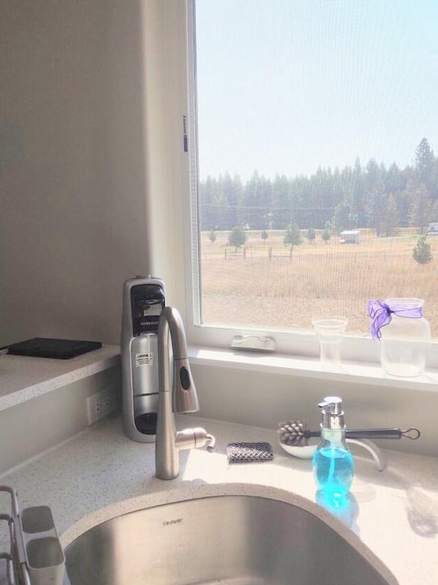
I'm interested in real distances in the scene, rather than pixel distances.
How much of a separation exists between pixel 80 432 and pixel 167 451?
372mm

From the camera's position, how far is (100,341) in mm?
1590

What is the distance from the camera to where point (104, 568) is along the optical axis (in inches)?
41.7

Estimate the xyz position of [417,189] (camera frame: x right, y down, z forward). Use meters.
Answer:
(0.48, -0.25, 1.28)

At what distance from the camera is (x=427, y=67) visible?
4.08 ft

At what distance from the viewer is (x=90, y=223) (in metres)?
1.57

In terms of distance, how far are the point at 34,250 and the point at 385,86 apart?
44.5 inches

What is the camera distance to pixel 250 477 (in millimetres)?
1143

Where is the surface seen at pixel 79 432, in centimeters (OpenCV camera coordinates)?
(-38, 38, 140)

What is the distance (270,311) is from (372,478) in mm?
535

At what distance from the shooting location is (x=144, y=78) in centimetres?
146

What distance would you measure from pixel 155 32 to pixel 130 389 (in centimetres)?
101

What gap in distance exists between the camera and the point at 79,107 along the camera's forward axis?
154 centimetres

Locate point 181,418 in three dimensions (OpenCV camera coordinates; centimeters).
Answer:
(-11, 35, 147)

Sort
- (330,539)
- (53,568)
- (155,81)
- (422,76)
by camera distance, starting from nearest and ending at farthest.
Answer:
(53,568), (330,539), (422,76), (155,81)

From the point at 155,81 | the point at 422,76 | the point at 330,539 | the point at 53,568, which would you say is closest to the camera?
the point at 53,568

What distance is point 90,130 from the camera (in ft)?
5.04

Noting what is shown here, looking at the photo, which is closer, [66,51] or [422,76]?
[422,76]

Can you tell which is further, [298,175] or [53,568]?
[298,175]

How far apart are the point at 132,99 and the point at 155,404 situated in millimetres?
849

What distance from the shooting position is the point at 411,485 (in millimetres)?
1101

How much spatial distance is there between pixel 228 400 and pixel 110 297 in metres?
0.47

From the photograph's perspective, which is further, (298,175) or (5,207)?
(5,207)
